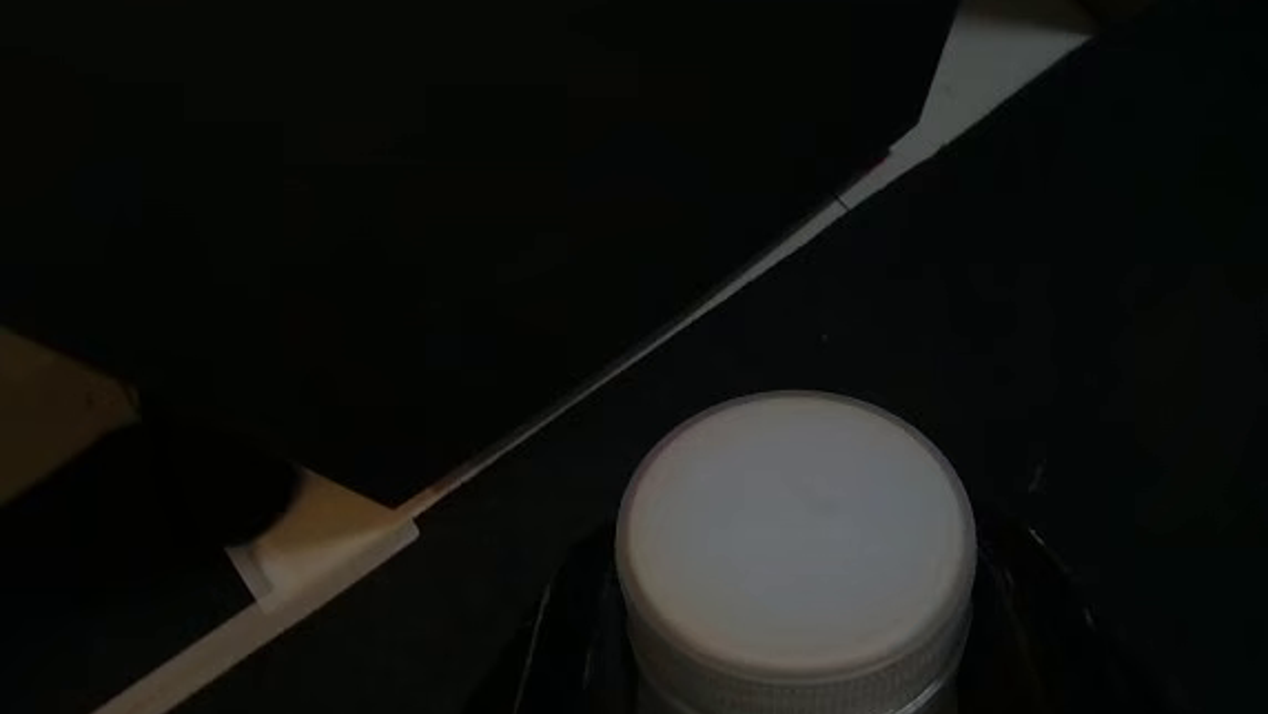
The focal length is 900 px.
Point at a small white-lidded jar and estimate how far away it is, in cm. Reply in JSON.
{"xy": [794, 531], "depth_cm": 8.4}
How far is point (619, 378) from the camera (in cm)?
66.0
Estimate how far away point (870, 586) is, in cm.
8.0
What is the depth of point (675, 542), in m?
0.08
